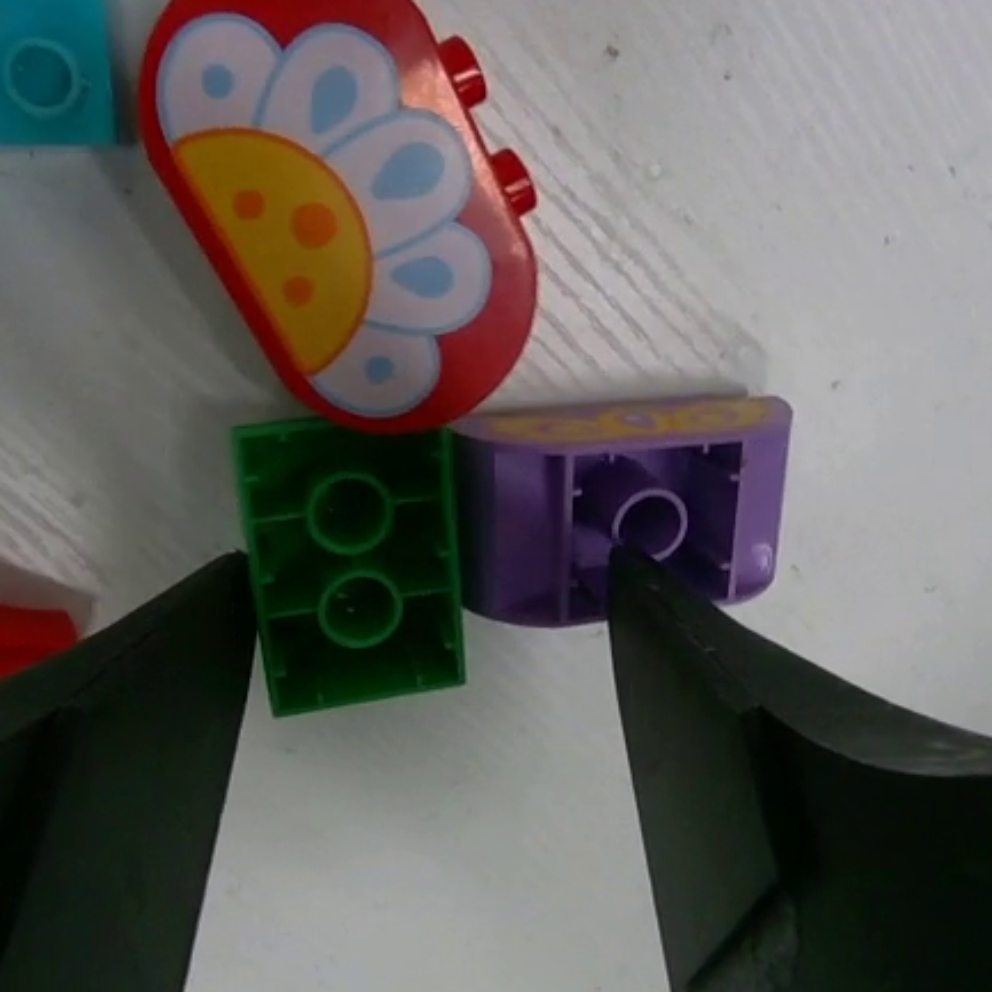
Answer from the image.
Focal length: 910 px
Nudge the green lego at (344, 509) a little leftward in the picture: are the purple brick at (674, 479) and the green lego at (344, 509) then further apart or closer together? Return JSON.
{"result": "further apart"}
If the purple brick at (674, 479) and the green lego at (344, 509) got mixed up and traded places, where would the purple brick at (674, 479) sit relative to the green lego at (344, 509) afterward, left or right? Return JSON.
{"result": "left"}
